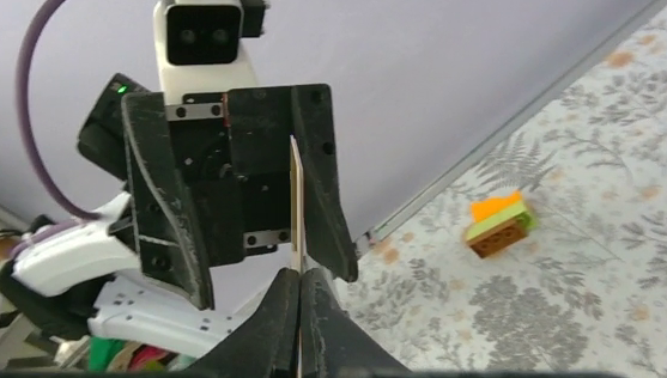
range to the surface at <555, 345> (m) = 0.523
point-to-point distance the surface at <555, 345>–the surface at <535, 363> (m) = 0.026
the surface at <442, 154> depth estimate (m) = 0.890
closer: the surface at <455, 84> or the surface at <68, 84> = surface at <68, 84>
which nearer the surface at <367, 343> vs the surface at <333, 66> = surface at <367, 343>
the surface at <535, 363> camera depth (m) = 0.525
